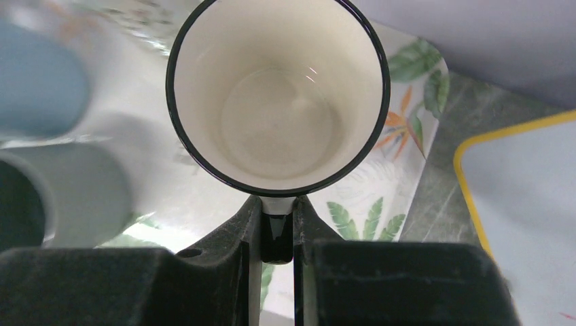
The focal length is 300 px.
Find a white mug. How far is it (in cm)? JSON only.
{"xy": [278, 78], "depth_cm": 16.9}
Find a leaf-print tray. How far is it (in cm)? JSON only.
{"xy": [187, 203], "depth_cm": 28.7}
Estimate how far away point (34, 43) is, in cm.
24.7
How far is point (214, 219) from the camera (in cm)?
28.7
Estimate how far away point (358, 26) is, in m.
0.119
